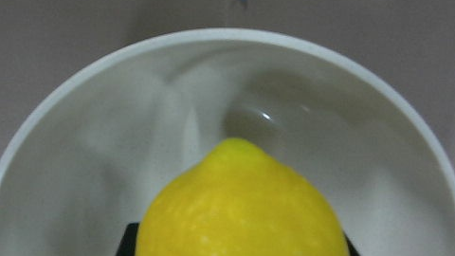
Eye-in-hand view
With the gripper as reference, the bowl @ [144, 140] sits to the left.
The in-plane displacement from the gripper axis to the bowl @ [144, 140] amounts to 0.04 m to the left and 0.03 m up.
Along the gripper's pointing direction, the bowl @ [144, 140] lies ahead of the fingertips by 0.04 m.
